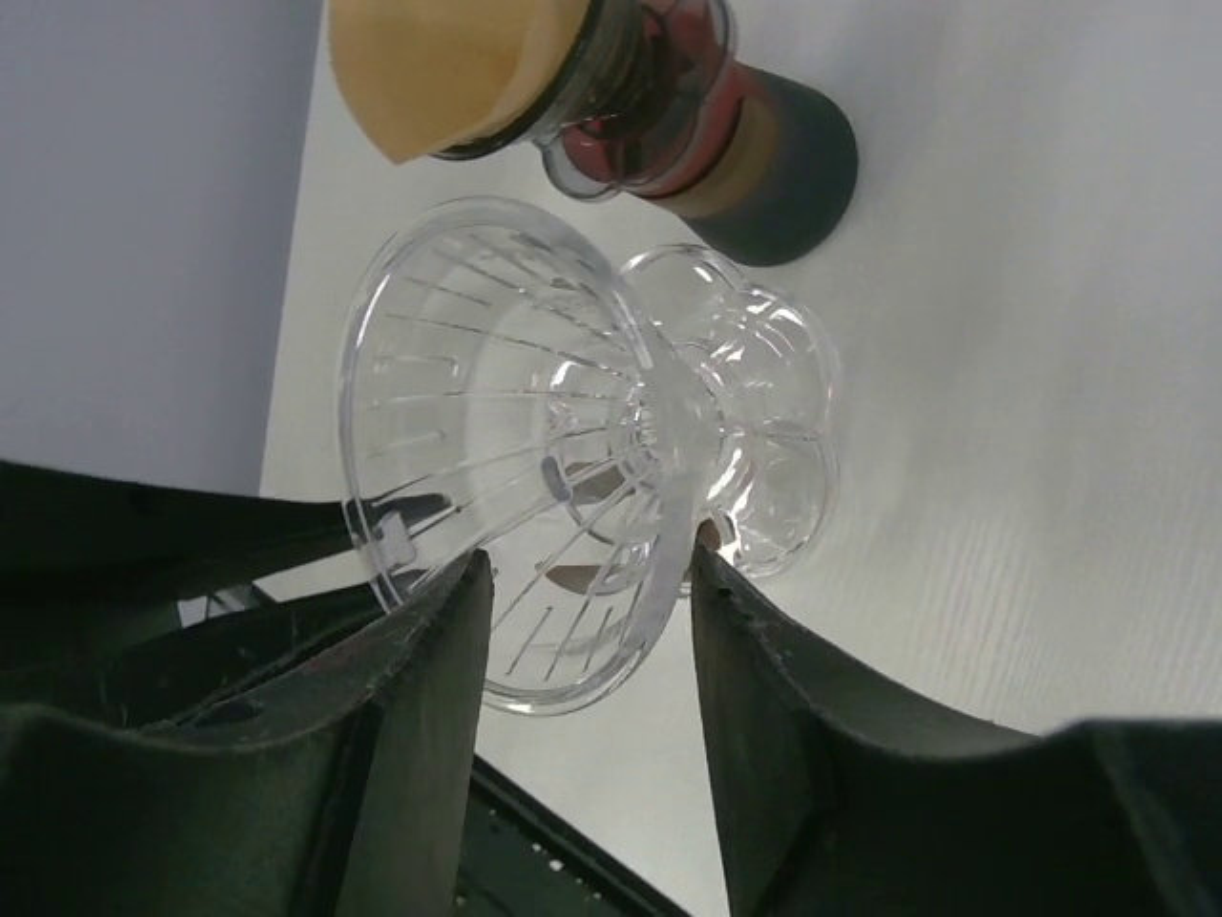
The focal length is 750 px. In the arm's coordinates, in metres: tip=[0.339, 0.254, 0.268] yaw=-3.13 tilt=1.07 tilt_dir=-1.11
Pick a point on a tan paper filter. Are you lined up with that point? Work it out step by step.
Tan paper filter: pixel (449, 65)
Where the gripper would land if lowered vertically: (930, 527)
Gap right in the picture ≈ -0.063 m
Gap up in the picture ≈ 0.131 m
Picture right, in the arm's axes = (cos(yaw), sin(yaw)) = (cos(-3.13), sin(-3.13)) = (-1.000, -0.012)
Picture up, in the arm's axes = (-sin(yaw), cos(yaw)) = (0.012, -1.000)
Move = gap right × picture right + gap up × picture up = -0.063 × (-1.000, -0.012) + 0.131 × (0.012, -1.000) = (0.065, -0.130) m
Goal = tip + move = (0.339, 0.254) + (0.065, -0.130) = (0.404, 0.124) m
Length of the move = √(0.065² + (-0.130)²) = 0.145 m
Lined up (within 0.02 m)? 0.145 ≥ 0.02, so no
